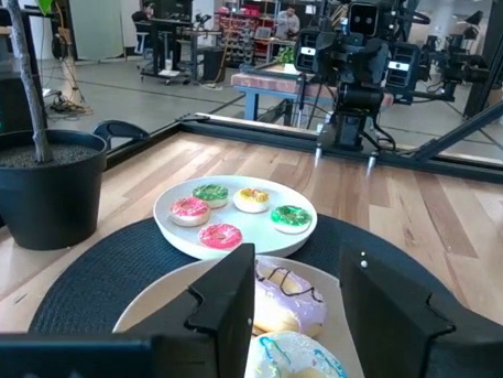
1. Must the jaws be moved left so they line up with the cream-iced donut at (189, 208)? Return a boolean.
true
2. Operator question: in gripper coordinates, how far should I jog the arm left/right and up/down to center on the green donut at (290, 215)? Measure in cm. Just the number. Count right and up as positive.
1.0, -11.0
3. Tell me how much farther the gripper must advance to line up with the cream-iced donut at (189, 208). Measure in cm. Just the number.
30.4
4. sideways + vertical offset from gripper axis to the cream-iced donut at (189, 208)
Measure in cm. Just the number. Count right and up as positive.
-11.1, -9.9
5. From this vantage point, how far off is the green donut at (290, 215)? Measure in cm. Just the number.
43.9
